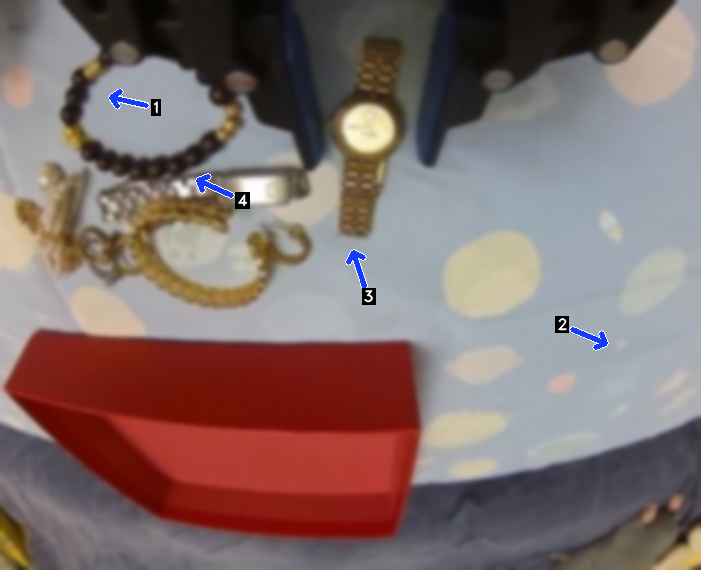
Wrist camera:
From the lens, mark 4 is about 12.7 centimetres away.
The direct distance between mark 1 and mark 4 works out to 4.7 centimetres.
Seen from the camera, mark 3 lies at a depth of 15.3 centimetres.
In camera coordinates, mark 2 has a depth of 19.7 centimetres.
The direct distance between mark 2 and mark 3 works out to 16.5 centimetres.
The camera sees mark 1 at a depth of 10.8 centimetres.
